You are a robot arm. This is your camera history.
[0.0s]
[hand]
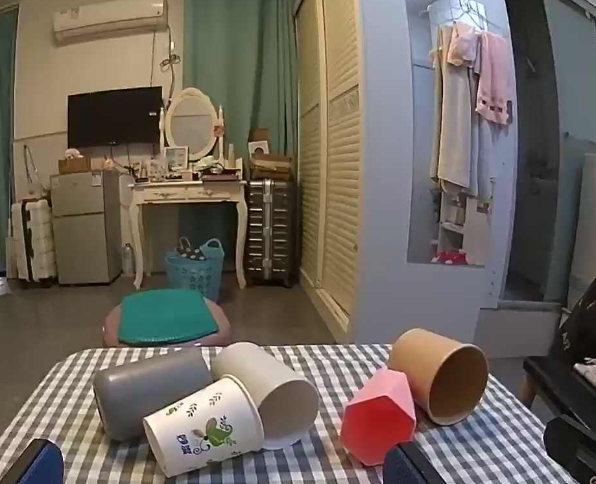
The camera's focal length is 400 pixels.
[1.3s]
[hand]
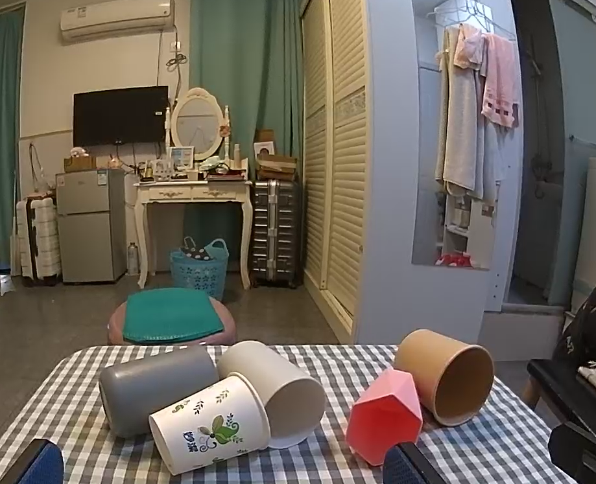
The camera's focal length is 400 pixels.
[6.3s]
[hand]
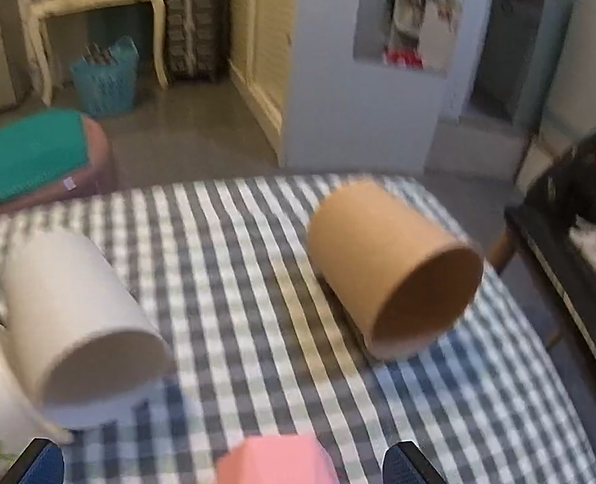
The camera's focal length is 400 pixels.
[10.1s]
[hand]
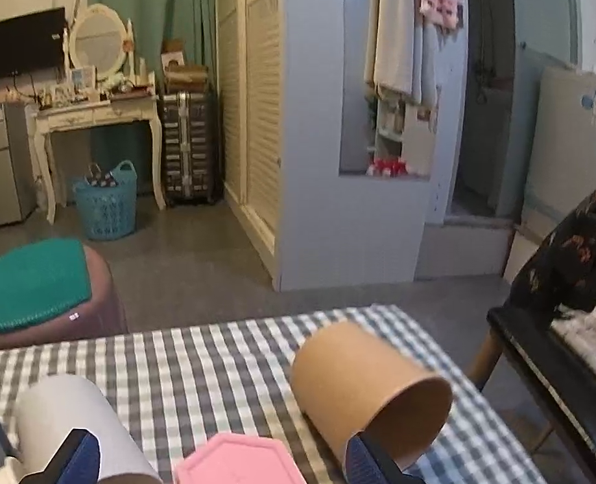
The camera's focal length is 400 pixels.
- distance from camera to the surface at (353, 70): 128.8 centimeters
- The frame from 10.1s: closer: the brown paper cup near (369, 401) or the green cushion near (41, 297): The brown paper cup
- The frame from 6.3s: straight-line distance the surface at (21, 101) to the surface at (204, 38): 123.8 centimeters
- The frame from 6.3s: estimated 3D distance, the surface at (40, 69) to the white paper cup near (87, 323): 254.8 centimeters
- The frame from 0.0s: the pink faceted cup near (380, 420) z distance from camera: 30.0 centimeters
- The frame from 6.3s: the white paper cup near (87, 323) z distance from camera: 15.0 centimeters
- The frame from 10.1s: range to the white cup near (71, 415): 18.0 centimeters
